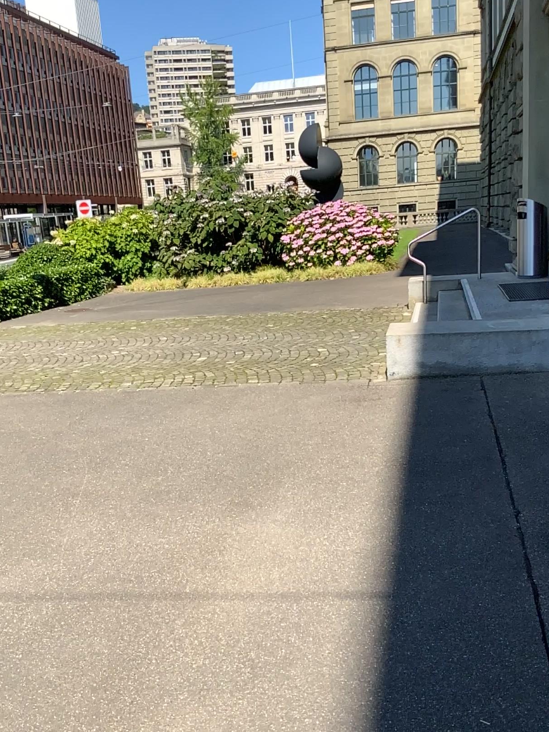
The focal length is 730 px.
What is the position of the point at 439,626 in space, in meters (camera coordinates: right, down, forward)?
(0.61, 0.95, 2.63)

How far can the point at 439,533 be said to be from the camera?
3.37 m

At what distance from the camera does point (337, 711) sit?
2.24 metres

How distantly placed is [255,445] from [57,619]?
219 cm

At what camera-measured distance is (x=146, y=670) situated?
2.52 meters

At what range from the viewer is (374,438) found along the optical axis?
4.79 metres

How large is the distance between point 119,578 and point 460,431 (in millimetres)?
2519

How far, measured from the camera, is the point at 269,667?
2.50 meters

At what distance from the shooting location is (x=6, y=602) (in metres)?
3.07

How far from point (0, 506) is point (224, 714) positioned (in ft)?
7.56

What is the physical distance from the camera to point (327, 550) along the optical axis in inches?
131

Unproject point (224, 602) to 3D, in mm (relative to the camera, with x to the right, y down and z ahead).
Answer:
(-203, 971, 2961)

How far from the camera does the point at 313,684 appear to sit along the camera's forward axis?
2381mm

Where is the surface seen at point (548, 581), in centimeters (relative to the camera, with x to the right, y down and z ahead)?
(110, 87, 288)

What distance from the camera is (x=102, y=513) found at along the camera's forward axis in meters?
3.92
